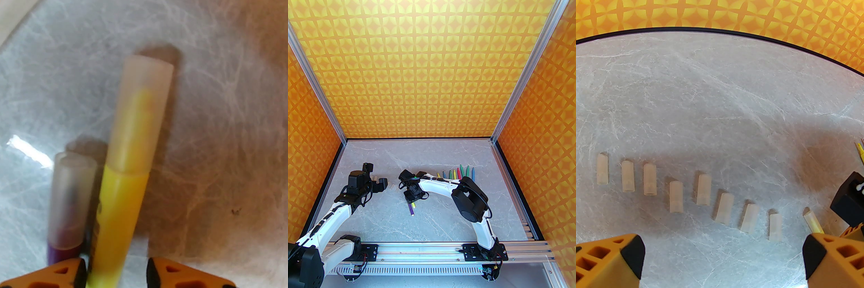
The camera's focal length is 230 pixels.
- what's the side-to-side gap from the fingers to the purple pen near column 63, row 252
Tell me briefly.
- 2.2 cm to the left, more or less.
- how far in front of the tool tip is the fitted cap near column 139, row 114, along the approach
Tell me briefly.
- Something like 0.8 cm.
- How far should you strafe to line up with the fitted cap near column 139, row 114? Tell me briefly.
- Looks like 0.6 cm to the right.
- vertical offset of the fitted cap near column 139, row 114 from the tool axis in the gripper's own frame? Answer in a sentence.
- Moving 6.1 cm up aligns it.
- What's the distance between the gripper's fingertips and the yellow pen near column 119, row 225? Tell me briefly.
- Approximately 2.5 cm.
